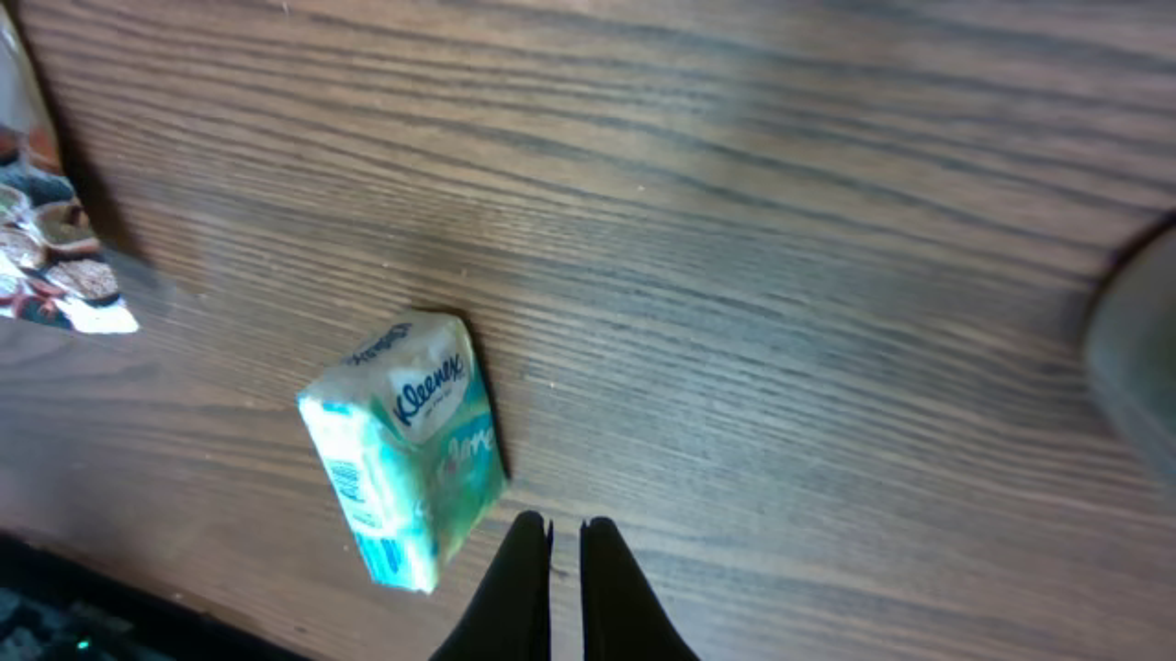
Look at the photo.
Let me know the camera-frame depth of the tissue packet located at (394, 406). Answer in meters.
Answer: 0.159 meters.
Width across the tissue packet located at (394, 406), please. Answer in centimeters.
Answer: 5.3 centimeters.
